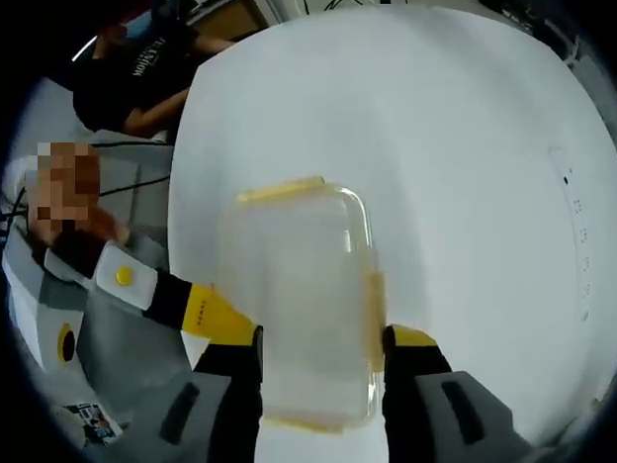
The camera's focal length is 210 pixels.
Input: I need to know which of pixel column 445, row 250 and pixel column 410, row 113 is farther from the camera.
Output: pixel column 410, row 113
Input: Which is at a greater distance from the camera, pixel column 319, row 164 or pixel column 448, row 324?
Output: pixel column 319, row 164
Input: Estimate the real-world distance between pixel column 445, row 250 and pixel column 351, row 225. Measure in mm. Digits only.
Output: 92
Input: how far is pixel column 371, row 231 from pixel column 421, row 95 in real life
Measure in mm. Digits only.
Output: 182
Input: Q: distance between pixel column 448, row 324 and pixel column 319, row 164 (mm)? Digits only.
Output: 202
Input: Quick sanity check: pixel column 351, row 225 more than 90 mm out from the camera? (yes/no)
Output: yes
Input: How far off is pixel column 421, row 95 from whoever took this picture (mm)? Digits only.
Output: 184
